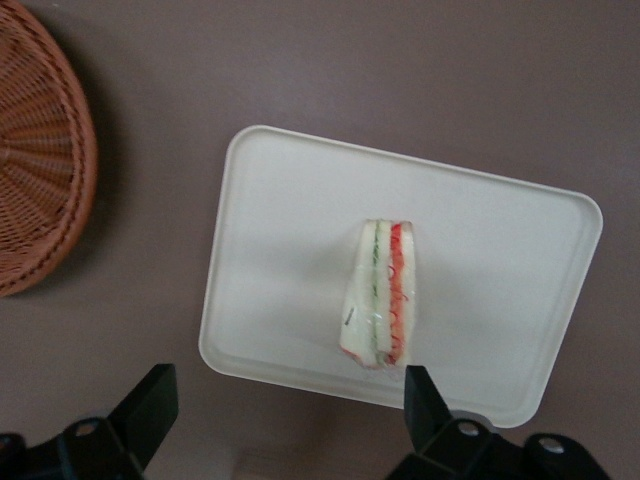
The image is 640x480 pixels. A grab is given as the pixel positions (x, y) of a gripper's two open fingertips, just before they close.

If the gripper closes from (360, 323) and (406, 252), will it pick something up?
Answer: No

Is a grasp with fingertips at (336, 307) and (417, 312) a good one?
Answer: Yes

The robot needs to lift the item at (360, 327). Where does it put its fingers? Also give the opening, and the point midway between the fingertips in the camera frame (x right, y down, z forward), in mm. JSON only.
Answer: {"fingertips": [[337, 288], [421, 298]], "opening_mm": 84, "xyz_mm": [57, 48, 384]}

